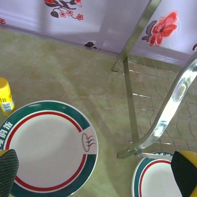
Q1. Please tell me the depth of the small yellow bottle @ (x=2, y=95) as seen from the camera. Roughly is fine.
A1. 275 mm

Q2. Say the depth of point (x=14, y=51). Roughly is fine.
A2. 437 mm

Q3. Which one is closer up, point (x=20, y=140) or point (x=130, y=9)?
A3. point (x=20, y=140)

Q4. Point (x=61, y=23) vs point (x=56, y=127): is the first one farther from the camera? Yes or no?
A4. yes

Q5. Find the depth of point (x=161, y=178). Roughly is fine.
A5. 365 mm

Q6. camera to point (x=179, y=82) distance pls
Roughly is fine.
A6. 217 mm

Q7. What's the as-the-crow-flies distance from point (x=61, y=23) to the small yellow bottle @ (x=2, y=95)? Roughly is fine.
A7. 318 mm

